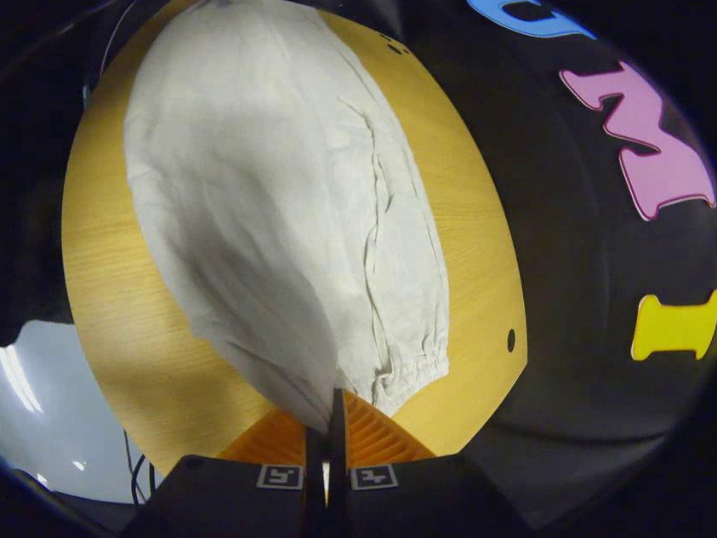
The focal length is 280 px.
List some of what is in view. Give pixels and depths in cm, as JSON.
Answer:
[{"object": "trousers", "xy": [270, 199], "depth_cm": 18.8}]

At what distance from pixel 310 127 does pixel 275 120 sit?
0.036 meters

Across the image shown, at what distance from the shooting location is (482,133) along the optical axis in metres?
0.524

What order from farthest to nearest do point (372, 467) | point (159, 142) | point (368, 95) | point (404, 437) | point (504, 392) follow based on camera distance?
point (504, 392) > point (368, 95) > point (159, 142) > point (404, 437) > point (372, 467)

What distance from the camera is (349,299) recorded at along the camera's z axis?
0.726ft

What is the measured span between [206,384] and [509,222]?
25.51 inches

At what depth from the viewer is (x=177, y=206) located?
0.145 metres

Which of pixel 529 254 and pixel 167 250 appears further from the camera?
pixel 529 254

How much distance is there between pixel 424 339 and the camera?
0.918 feet

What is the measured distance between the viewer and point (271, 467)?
57 mm

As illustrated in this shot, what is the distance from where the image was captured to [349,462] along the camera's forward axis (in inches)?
2.82

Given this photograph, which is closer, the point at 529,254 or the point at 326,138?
the point at 326,138

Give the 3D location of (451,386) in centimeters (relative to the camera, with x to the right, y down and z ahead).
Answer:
(12.7, 17.3, 31.4)

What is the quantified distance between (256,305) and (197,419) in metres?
0.104

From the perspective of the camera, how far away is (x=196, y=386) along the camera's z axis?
0.142 meters

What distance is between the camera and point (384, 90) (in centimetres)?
35.6

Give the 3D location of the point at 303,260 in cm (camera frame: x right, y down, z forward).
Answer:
(-4.1, -0.8, 20.0)

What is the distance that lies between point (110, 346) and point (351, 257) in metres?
0.201
